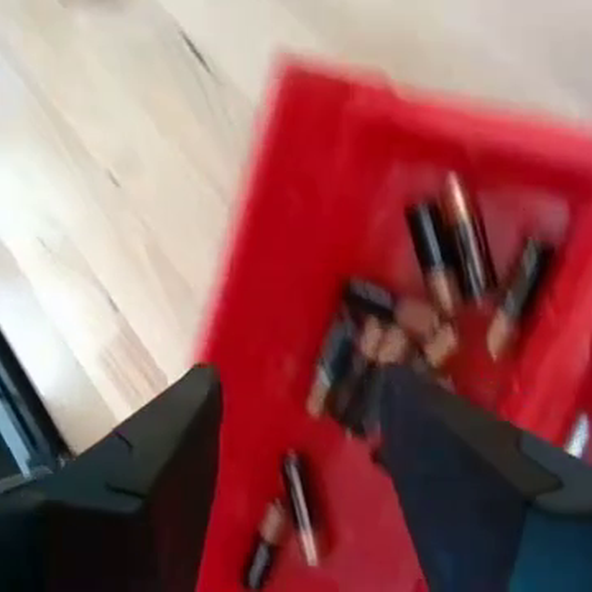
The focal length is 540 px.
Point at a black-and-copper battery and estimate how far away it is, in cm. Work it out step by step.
Location: (535, 255)
Endpoints: (495, 355), (541, 243)
Apparent size = √((541 − 495)² + (355 − 243)²) = 121 px
Actual size ≈ 4.8 cm
Distance = focal length × actual size / apparent size = 540 × 4.8 / 121 = 21.4 cm
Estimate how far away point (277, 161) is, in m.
0.187
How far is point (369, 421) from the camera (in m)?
0.240
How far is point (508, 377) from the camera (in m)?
0.218
